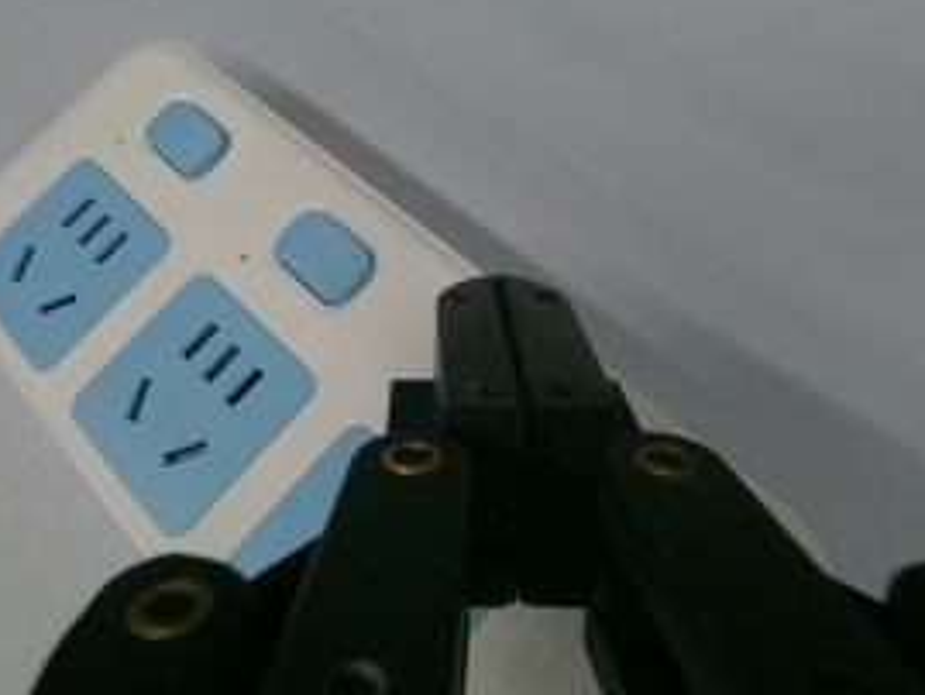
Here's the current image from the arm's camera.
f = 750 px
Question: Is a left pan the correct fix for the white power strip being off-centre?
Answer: yes

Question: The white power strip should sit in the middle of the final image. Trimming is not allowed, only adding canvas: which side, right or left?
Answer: left

